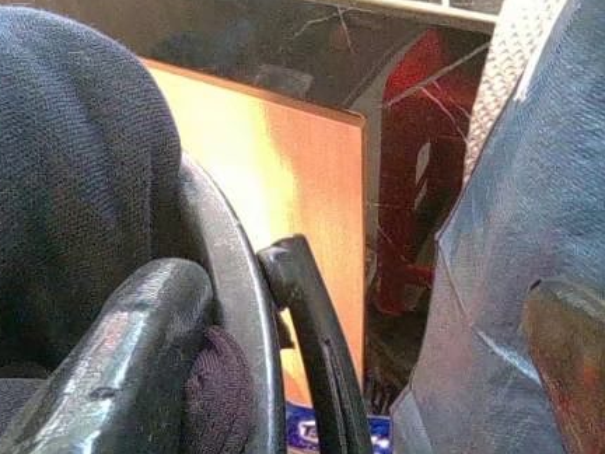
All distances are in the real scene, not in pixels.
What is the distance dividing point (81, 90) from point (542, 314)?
0.10m

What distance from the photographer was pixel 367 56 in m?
0.43

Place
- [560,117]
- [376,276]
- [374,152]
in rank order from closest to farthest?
1. [560,117]
2. [374,152]
3. [376,276]

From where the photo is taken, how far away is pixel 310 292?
116mm

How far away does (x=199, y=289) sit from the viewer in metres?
0.10

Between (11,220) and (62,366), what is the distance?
0.06 meters

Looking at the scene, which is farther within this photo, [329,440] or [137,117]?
[137,117]

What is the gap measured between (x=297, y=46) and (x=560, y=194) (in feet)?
0.86

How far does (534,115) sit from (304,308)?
0.754 feet

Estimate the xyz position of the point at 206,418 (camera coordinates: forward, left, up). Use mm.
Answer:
(80, 13, -27)

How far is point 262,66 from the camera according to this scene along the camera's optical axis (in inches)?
19.72

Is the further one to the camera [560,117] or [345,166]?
[345,166]

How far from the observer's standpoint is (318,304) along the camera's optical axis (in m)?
0.12

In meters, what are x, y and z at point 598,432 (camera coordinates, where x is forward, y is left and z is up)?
(0.075, -0.040, -0.028)

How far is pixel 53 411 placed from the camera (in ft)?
0.20

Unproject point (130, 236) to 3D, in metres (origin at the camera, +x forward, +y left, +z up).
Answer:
(0.130, 0.038, -0.002)

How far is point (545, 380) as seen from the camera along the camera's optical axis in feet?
0.31

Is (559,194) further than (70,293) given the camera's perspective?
Yes

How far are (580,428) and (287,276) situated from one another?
0.06 meters

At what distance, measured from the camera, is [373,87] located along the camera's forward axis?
0.45m

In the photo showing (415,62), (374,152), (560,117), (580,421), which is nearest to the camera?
(580,421)

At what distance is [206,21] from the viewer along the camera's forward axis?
49.6 centimetres

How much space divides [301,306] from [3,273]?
0.203 ft
